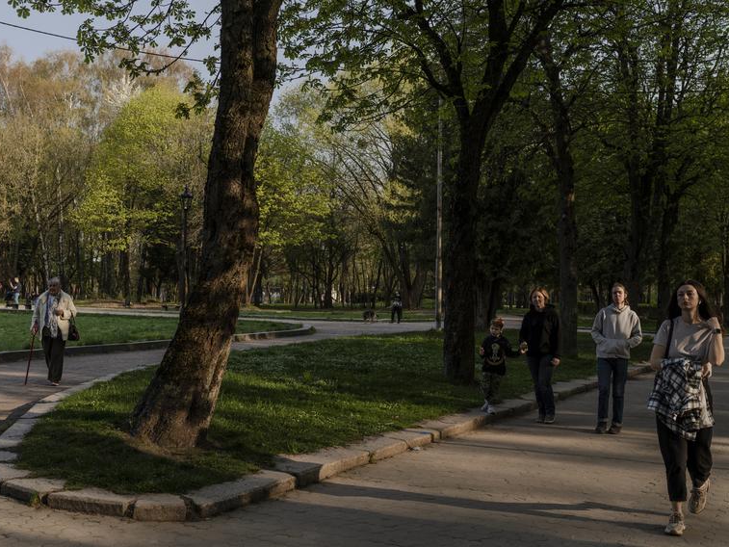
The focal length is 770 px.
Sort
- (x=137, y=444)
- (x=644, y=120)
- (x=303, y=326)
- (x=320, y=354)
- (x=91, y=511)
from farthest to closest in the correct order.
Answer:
(x=303, y=326) > (x=644, y=120) > (x=320, y=354) > (x=137, y=444) > (x=91, y=511)

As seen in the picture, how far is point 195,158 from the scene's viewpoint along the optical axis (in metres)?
45.6

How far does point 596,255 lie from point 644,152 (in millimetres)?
24723

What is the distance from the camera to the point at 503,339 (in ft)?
34.4

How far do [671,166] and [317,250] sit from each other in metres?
44.2

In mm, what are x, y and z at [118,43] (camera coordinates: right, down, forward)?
(-3192, -2987, 10089)

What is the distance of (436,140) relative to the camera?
1687 cm

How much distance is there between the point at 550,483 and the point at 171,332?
61.4ft

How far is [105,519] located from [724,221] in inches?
1564

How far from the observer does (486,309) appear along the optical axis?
2938 cm

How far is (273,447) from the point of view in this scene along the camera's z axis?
291 inches

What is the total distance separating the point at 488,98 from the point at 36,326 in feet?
27.0

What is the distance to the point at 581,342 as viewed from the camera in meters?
25.7

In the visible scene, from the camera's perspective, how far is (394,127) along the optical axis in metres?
46.7

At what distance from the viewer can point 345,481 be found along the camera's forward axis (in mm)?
6807

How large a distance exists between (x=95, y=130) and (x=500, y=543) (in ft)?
165

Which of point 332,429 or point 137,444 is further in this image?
point 332,429

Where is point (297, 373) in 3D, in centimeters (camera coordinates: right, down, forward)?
(-116, 172, 1331)

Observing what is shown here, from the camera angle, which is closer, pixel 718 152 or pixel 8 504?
pixel 8 504

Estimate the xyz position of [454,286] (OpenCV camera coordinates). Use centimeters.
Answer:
(148, 22, 1269)

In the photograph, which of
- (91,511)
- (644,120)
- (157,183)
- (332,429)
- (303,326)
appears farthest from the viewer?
(157,183)

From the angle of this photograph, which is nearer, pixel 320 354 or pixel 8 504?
pixel 8 504

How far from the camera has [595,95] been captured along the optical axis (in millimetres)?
19626
